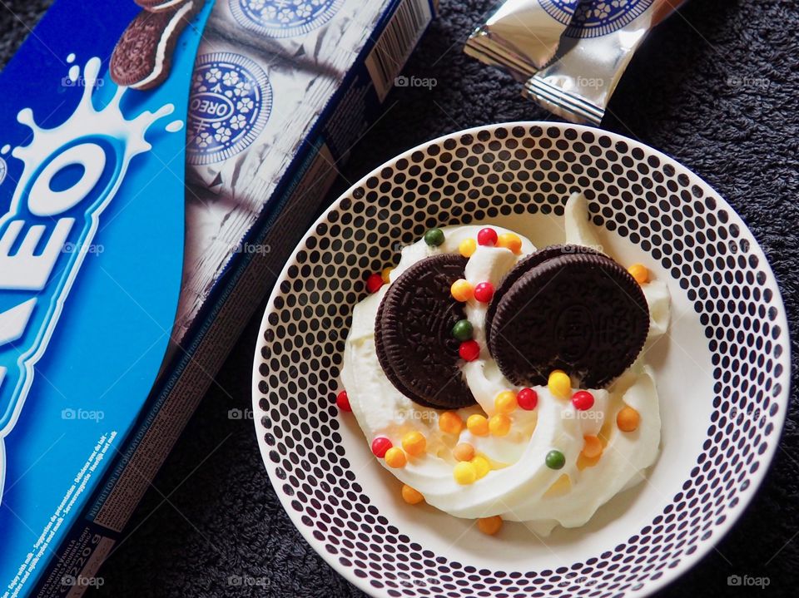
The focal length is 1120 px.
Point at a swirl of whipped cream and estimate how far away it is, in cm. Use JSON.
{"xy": [528, 428], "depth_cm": 31.0}
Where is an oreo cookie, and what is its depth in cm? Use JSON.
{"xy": [568, 318], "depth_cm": 30.5}
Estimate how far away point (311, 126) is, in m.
0.349
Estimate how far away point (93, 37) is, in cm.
36.9
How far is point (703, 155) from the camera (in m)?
0.363
